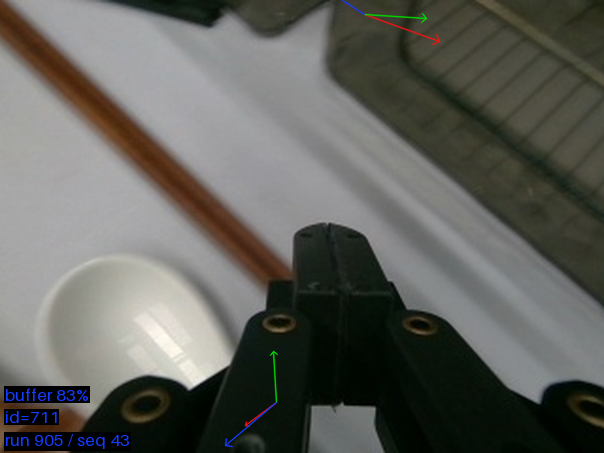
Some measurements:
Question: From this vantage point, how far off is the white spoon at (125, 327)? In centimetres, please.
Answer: 11.7 cm

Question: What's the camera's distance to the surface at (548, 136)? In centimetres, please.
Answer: 16.2 cm

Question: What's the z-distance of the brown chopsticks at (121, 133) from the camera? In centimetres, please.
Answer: 15.7 cm

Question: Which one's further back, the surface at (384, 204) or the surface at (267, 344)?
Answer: The surface at (384, 204)

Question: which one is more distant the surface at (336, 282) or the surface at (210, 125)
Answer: The surface at (210, 125)

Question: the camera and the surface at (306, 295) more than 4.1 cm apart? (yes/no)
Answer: Yes

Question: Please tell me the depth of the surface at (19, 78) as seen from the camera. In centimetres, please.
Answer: 16.6 cm

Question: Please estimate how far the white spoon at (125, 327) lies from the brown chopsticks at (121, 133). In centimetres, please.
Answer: 8.0 cm

